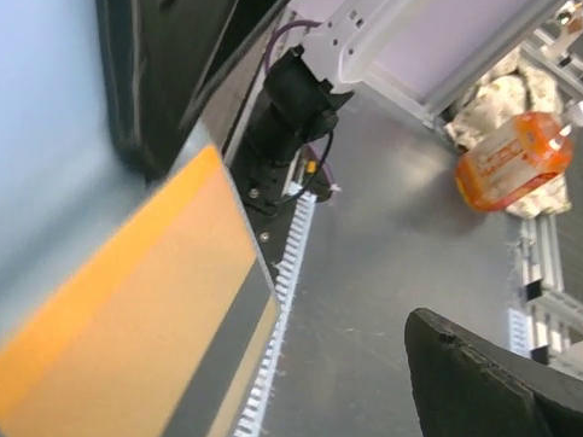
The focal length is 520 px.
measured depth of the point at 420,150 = 33.6 in
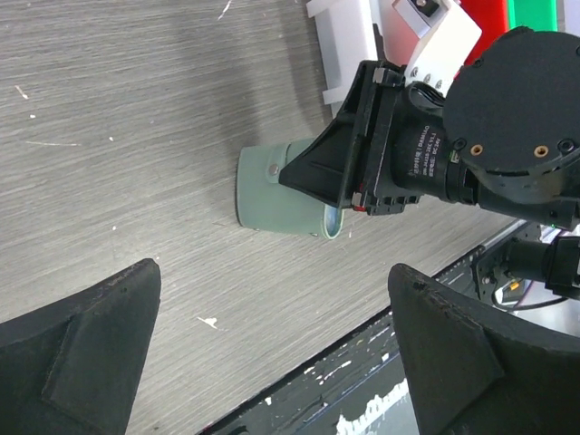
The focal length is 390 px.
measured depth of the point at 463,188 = 9.1 in
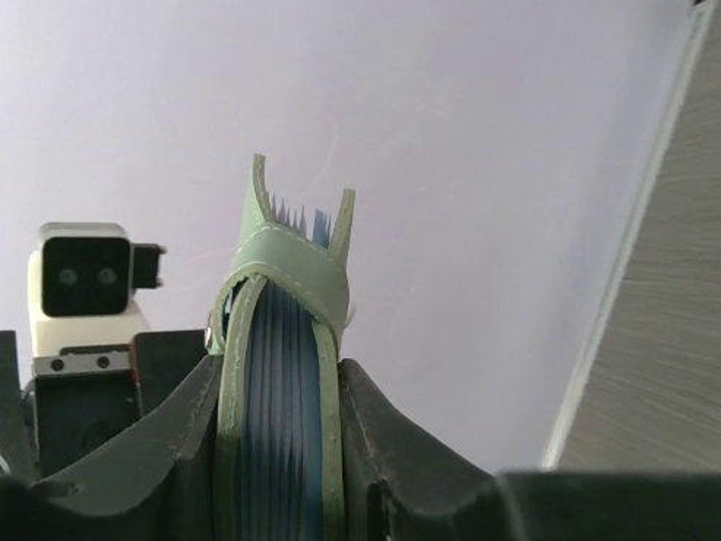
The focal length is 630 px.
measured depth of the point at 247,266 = 5.2 in
